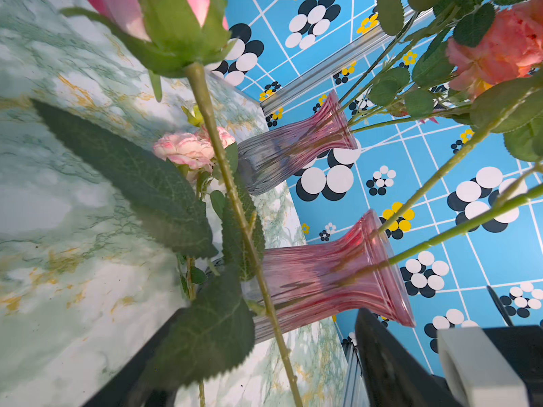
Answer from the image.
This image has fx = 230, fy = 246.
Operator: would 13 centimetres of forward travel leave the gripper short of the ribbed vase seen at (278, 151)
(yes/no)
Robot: Yes.
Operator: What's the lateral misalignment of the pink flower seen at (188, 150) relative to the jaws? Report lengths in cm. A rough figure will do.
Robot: 9 to the left
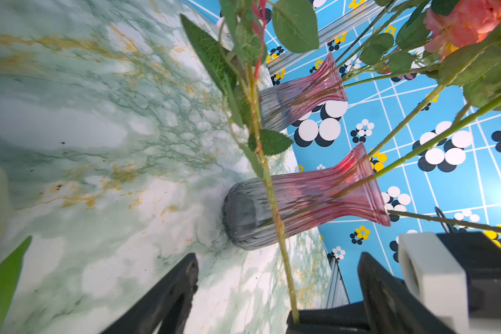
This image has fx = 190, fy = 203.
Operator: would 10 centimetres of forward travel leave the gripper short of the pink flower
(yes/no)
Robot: Yes.
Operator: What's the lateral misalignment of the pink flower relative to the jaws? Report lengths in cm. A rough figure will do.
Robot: 21 to the right
